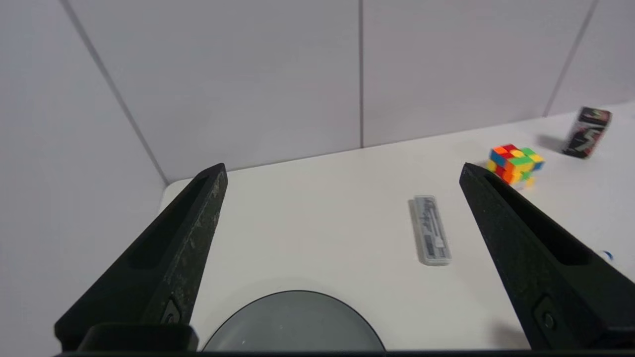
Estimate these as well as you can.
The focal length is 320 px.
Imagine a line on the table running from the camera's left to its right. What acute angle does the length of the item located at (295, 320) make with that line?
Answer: Approximately 2°.
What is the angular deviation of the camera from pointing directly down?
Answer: Approximately 47°.
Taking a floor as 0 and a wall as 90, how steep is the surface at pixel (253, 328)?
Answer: Approximately 16°.
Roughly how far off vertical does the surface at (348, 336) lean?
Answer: Approximately 73°.
